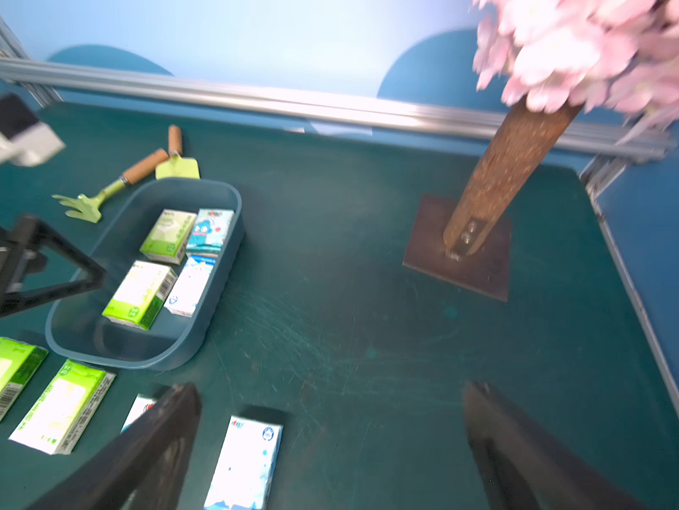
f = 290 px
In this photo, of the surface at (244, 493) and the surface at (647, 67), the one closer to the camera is the surface at (647, 67).
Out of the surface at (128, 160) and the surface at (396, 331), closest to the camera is the surface at (396, 331).
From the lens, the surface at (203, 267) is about 38 centimetres away.
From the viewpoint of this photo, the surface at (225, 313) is 38 centimetres away.
